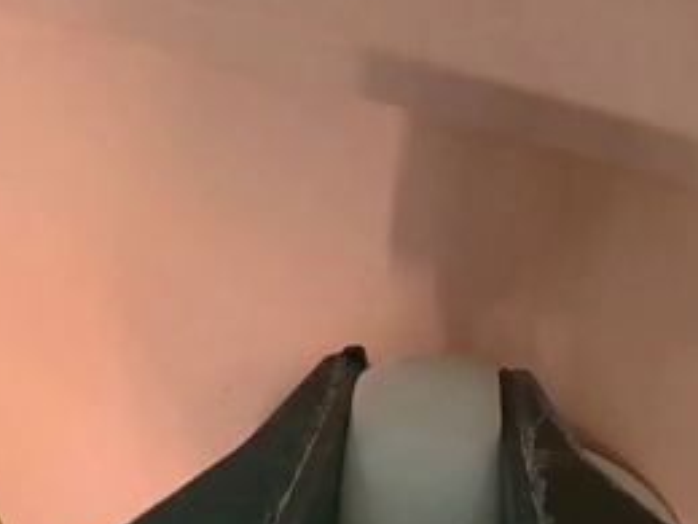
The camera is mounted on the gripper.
Of the spot at pixel column 661, row 44 and the tray at column 17, row 149, the shallower in depth is the spot at pixel column 661, row 44.
The camera depth at the spot at pixel column 608, row 79 is 121 mm.
The z-distance from the camera to the spot at pixel column 20, row 130 is 182 mm.
